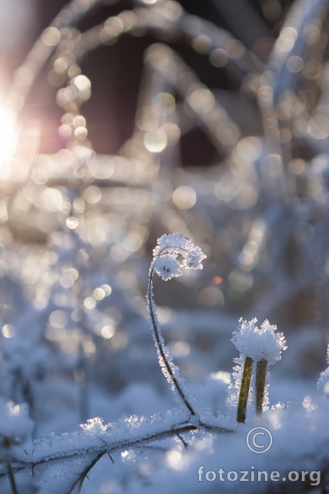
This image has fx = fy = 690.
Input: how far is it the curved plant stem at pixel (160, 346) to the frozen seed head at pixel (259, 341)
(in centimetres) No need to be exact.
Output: It comes to 3 cm.
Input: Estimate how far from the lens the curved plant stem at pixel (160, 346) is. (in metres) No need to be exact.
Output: It's about 0.22 m away.
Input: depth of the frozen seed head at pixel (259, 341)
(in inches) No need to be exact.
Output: Roughly 9 in from the viewpoint.
